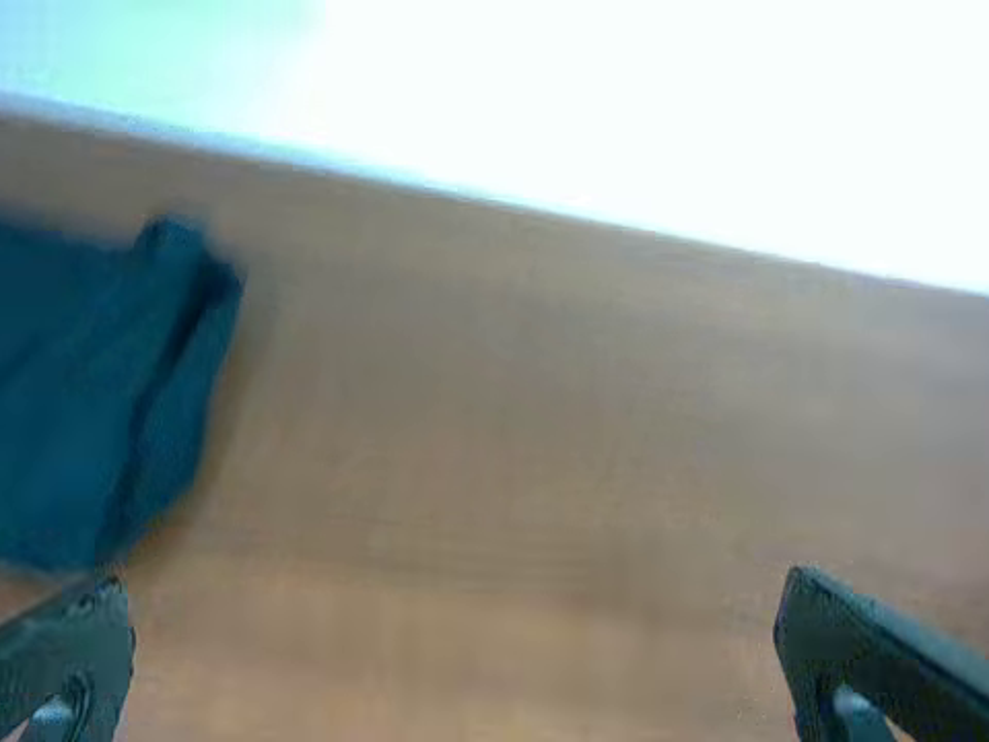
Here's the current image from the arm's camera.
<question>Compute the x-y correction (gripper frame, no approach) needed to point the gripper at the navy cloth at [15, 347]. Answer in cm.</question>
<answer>left: 21.9; down: 6.1</answer>
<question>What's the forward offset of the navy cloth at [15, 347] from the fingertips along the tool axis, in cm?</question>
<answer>22.7</answer>
